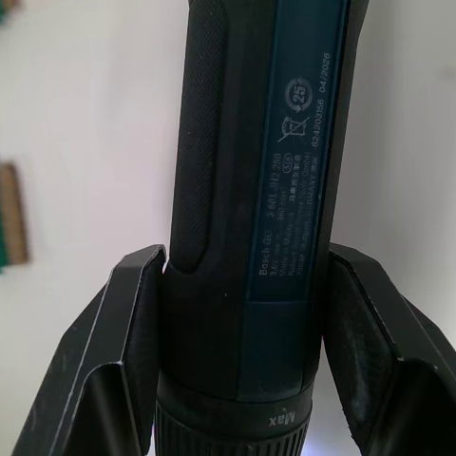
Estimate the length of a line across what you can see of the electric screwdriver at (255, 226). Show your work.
Real span ≈ 3.3 cm
Opposite edges: (172, 219), (329, 234)
Span in pixels = √((329 − 172)² + (234 − 219)²) = 158 px
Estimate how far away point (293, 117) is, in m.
0.07
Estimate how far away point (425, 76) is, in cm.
10.9
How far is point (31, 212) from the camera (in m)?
0.18
